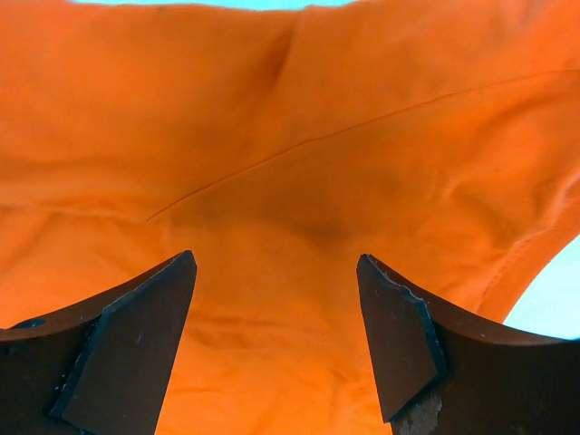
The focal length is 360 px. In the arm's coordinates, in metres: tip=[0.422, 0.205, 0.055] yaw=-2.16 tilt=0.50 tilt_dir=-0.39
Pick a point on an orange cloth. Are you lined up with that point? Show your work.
Orange cloth: pixel (283, 145)
Spot straight below the gripper: (283, 234)
Error right in the picture ≈ 0.000 m
Error up in the picture ≈ 0.045 m
Picture right, in the arm's axes = (cos(yaw), sin(yaw)) = (cos(-2.16), sin(-2.16)) = (-0.556, -0.831)
Picture up, in the arm's axes = (-sin(yaw), cos(yaw)) = (0.831, -0.556)
Move = error right × picture right + error up × picture up = 0.000 × (-0.556, -0.831) + 0.045 × (0.831, -0.556) = (0.037, -0.025) m
New position = tip + move = (0.422, 0.205) + (0.037, -0.025) = (0.459, 0.180) m
Length of the move = √(0.037² + (-0.025)²) = 0.045 m
Lined up (within 0.02 m)? 0.045 ≥ 0.02, so no
